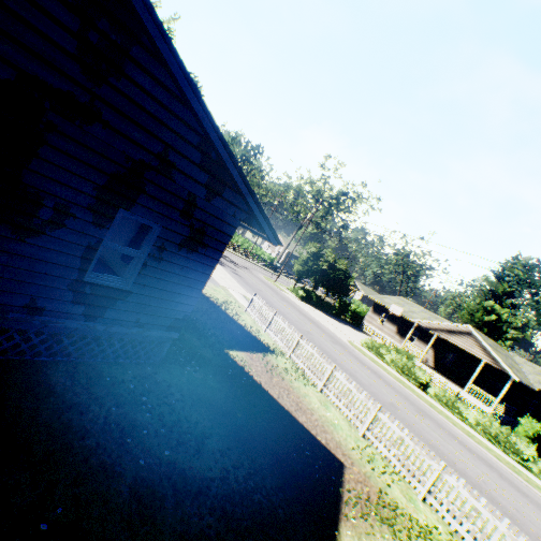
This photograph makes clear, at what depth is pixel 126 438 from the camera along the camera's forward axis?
6072 mm

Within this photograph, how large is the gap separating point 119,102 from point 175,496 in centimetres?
655

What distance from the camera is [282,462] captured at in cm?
806

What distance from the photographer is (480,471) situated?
15.8 metres

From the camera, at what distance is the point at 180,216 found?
7.52 m

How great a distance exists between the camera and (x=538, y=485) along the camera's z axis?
18.7 meters

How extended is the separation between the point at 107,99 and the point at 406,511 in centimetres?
1152

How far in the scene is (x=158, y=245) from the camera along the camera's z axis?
7.44 meters

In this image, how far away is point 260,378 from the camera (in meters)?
12.1

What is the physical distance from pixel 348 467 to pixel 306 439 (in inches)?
52.2

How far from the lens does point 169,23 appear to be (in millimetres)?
41463

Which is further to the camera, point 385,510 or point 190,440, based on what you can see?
point 385,510

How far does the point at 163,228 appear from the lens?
24.1ft

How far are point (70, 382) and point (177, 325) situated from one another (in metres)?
2.90

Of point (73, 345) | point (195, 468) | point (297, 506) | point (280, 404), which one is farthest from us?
point (280, 404)

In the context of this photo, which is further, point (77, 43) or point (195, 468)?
point (195, 468)

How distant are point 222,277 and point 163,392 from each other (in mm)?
19019

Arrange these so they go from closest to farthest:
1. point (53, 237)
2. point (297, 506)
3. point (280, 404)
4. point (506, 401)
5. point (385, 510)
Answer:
point (53, 237) → point (297, 506) → point (385, 510) → point (280, 404) → point (506, 401)

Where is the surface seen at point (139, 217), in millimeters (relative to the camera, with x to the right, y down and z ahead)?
(-2648, -1063, 6798)

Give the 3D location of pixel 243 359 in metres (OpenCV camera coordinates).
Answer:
(-1.05, 3.33, 12.82)

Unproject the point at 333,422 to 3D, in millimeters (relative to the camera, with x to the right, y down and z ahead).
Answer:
(2149, 5262, 11934)

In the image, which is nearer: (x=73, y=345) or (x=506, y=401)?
(x=73, y=345)

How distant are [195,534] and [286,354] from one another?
1148 centimetres
